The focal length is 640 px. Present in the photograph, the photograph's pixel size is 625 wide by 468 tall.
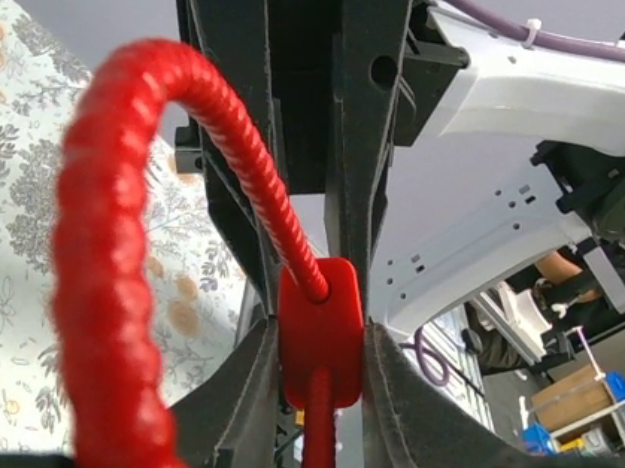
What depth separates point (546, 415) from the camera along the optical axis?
3984 millimetres

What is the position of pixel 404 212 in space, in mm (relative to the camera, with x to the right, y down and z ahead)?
(132, -30, 905)

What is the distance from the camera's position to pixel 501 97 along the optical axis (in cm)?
34.9

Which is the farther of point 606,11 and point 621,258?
point 621,258

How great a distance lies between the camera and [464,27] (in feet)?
1.135

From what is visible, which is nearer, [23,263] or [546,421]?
[23,263]

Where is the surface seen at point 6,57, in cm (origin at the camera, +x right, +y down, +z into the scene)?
(-28.7, -16.6, 61.4)

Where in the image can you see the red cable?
[102, 318]

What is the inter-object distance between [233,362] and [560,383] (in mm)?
4351

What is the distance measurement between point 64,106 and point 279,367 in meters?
0.586

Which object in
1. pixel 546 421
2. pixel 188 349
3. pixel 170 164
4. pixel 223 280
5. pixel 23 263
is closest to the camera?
pixel 23 263

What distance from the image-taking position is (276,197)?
0.103m

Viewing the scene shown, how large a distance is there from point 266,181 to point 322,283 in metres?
0.041

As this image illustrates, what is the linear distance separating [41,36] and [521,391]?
385.5 centimetres

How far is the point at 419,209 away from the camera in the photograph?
902 mm

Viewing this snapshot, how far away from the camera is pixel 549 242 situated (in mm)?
487

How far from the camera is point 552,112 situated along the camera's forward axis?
374 mm

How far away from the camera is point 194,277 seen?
65.4cm
